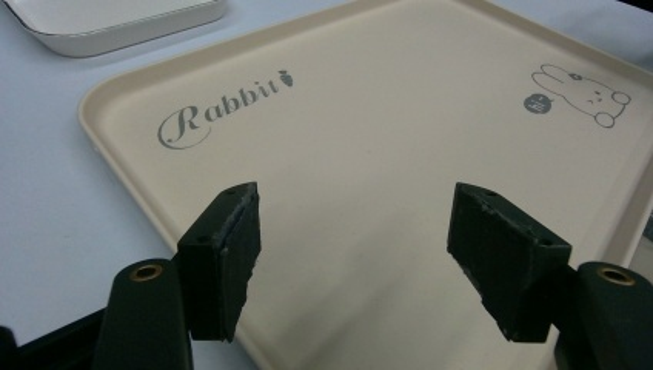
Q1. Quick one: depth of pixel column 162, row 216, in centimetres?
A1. About 16.2 centimetres.

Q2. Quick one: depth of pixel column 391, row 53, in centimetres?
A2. About 28.5 centimetres.

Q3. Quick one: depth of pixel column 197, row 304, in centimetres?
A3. About 7.0 centimetres.

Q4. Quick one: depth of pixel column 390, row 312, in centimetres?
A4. About 14.8 centimetres.

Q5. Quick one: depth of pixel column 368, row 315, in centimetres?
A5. About 14.6 centimetres.

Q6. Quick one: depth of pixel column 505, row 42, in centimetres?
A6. About 32.3 centimetres.

